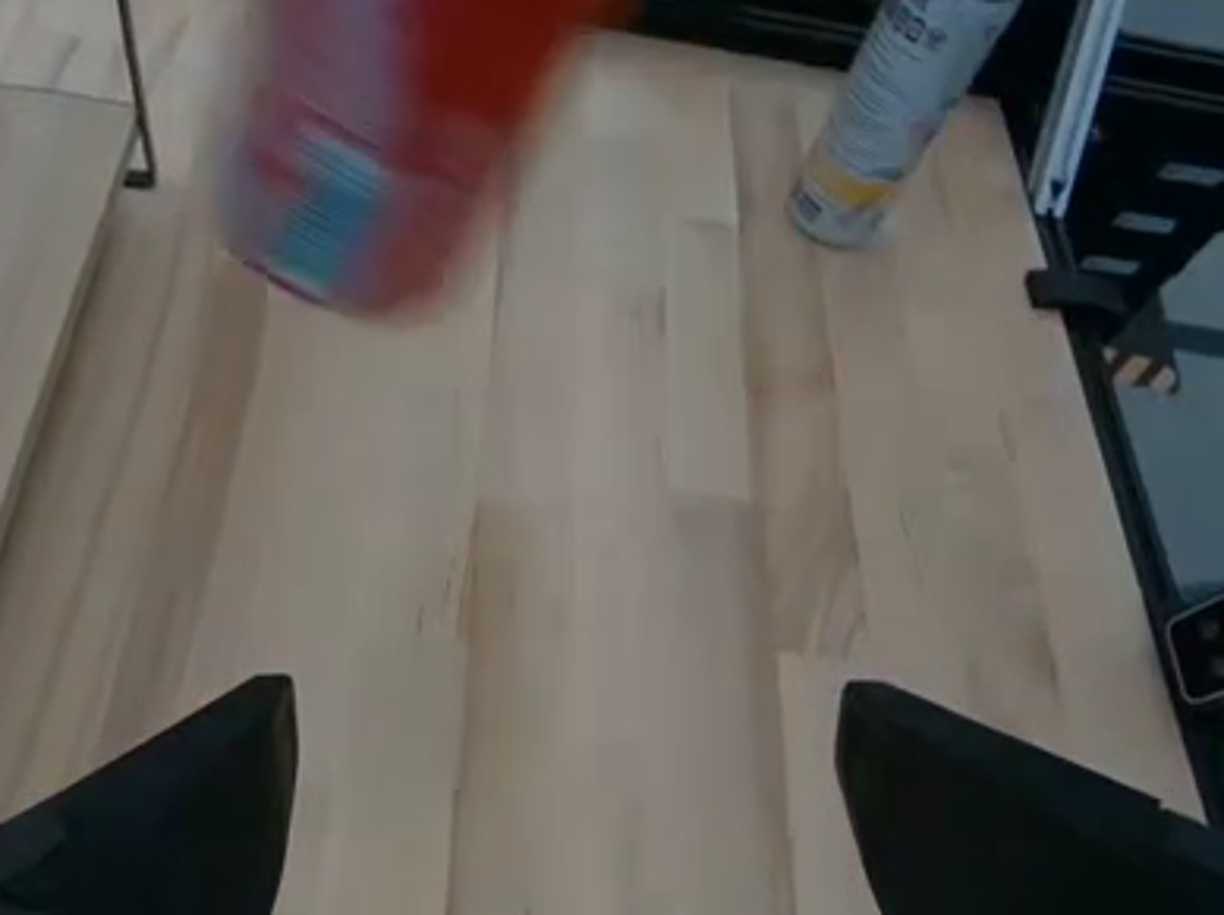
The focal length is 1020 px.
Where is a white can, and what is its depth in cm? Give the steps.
Location: (904, 42)
Endpoints: (851, 70), (940, 125)
Span in the image = √((940 - 851)² + (125 - 70)²) = 105 px
Actual span ≈ 5.3 cm
Distance from the camera = focal length × actual span / span in the image = 1020 × 5.3 / 105 = 51.5 cm
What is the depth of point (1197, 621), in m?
0.46
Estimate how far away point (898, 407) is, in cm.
54.3
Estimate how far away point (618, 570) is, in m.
0.47
